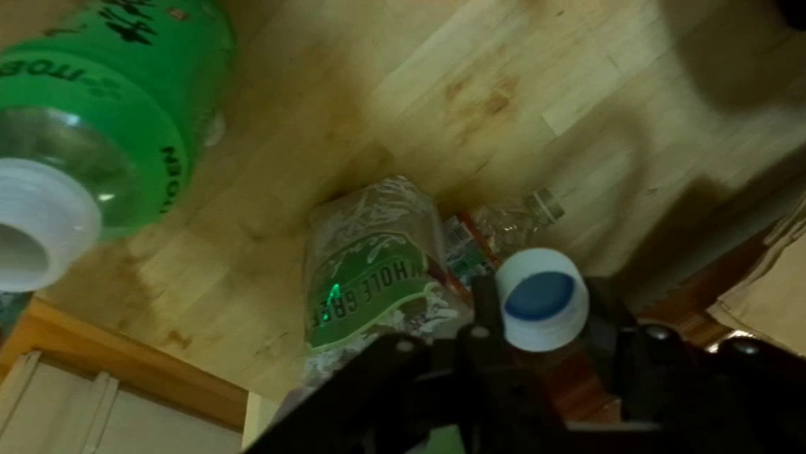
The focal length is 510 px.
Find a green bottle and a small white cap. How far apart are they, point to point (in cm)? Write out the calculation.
Green bottle: at (108, 86), depth: about 15.6 cm
Small white cap: at (45, 214), depth: about 13.2 cm
Gap across the image: about 4.1 cm
Depth gap = 15.6 - 13.2 = 2.4 cm
Distance = sqrt(gap across the image^2 + depth gap^2) = sqrt(4.1^2 + 2.4^2) = 4.8 cm
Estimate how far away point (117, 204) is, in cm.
15.9
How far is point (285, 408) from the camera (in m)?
0.255
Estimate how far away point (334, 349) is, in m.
0.254
